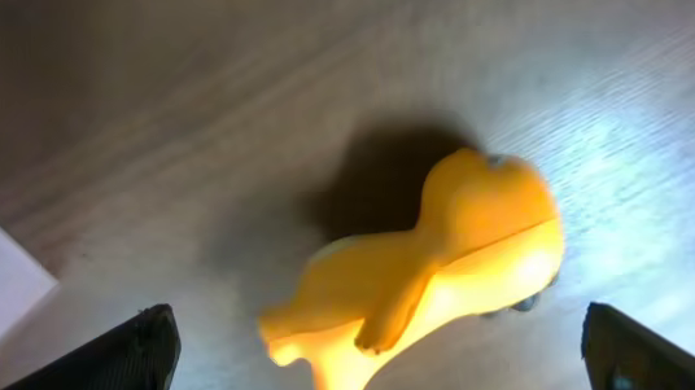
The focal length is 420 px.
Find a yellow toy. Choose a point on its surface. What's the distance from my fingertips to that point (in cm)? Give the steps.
Where the fingertips would meet: at (368, 329), depth ≈ 9.5 cm
Yellow toy: at (392, 284), depth ≈ 16.8 cm
Forward = object depth - fingertip depth = 16.8 - 9.5 = 7.3 cm
Right of the fingertips ≈ 0.9 cm
Down from the fingertips ≈ 0.9 cm
Total distance = √(forward² + right² + down²) = √(7.3² + 0.9² + 0.9²) = 7.4 cm
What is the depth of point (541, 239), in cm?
16.6
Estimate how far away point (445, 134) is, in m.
0.21
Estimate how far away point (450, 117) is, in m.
0.21
